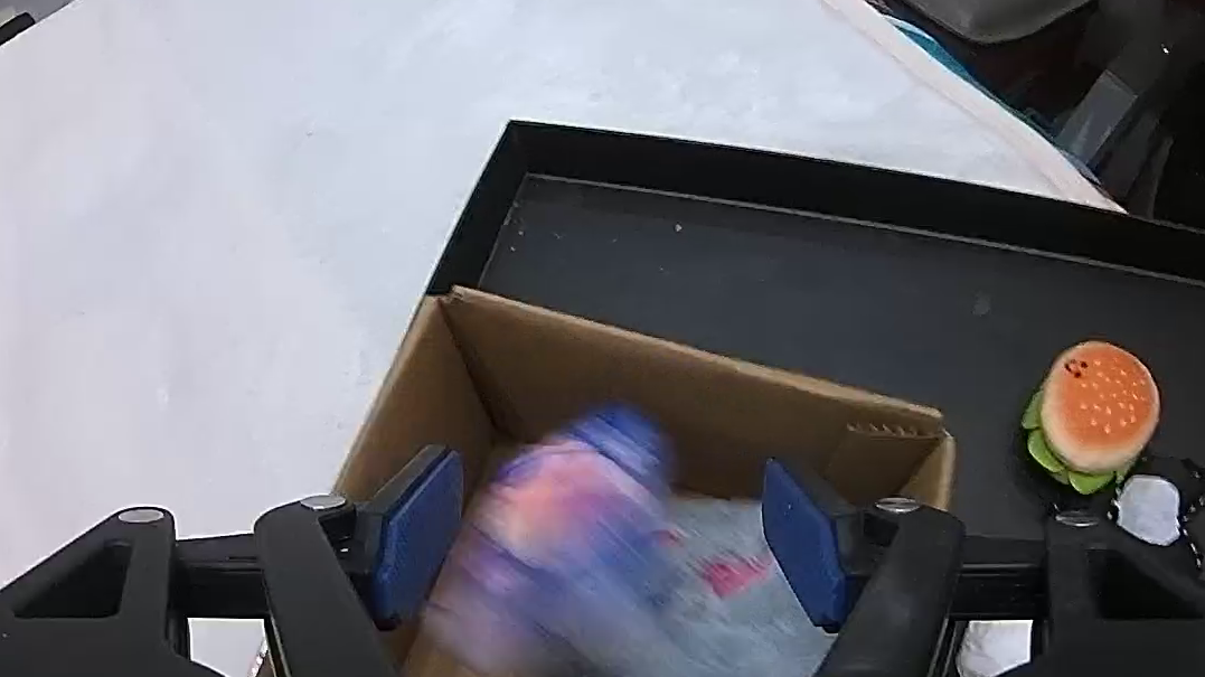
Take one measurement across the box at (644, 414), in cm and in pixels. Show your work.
True span ≈ 15.5 cm
Endpoints: (380, 391), (953, 442)
Apparent span = √((953 - 380)² + (442 - 391)²) = 575 px
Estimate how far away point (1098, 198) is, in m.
0.341
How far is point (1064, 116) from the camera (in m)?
0.693
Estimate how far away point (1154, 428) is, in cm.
26.0
